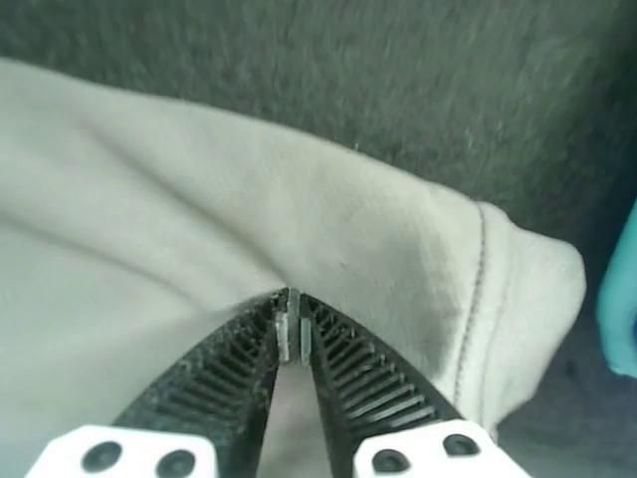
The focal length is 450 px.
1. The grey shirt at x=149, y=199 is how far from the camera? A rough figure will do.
Looks like 13 centimetres.
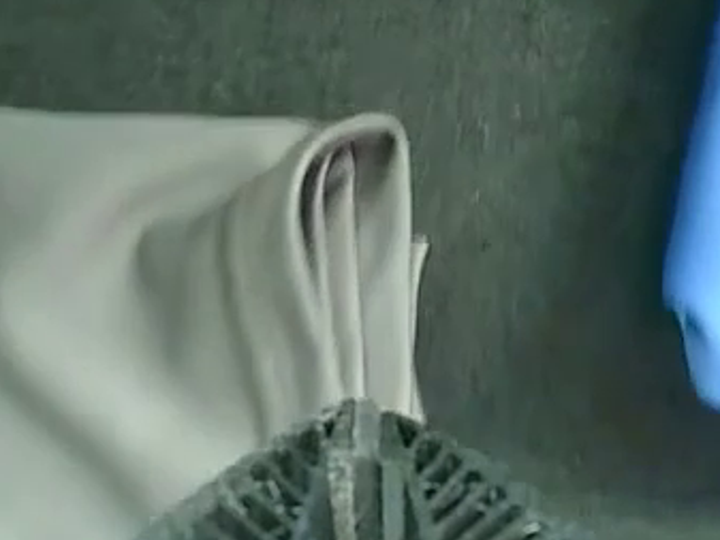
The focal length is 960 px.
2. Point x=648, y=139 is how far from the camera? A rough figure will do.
Looks like 22 centimetres.
